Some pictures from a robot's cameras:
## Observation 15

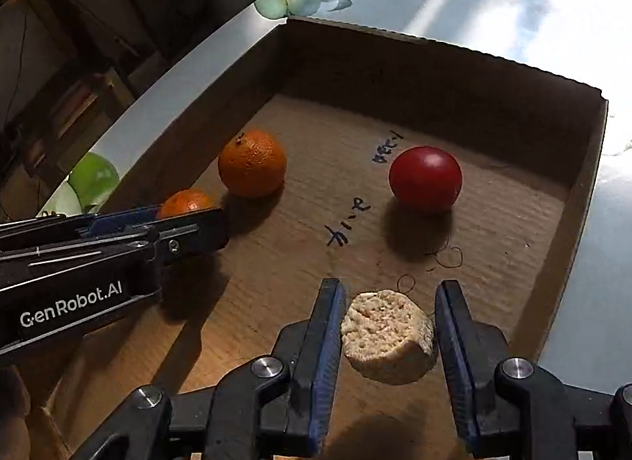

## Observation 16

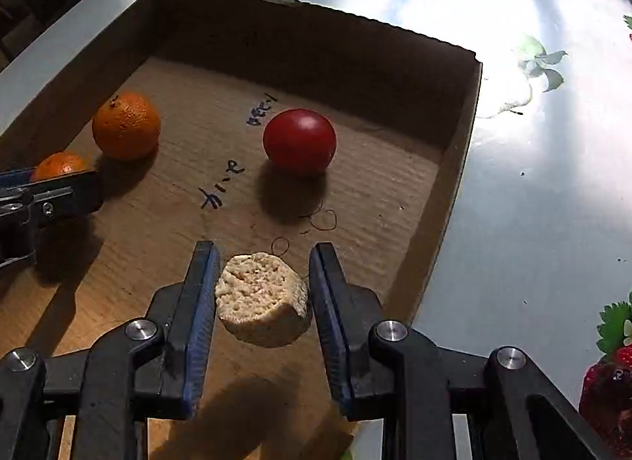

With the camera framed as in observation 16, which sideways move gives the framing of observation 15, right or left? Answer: left
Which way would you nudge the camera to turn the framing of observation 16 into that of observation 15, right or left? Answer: left
